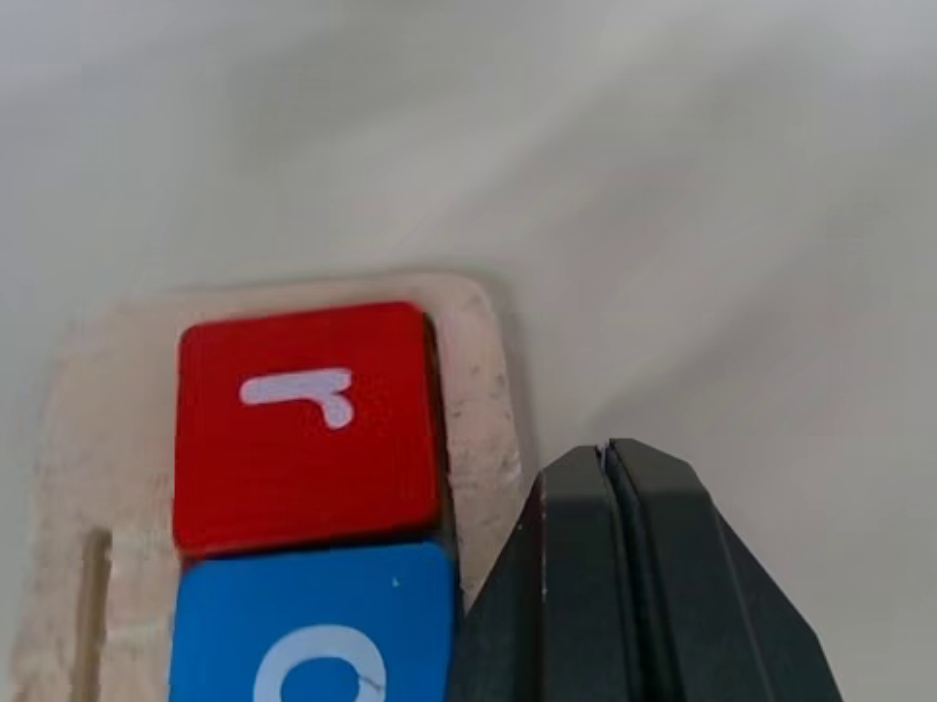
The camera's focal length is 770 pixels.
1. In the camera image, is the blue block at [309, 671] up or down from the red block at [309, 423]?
down
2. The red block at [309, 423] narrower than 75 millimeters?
yep
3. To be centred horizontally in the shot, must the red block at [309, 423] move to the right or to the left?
right
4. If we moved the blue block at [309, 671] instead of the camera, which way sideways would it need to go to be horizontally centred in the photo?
right
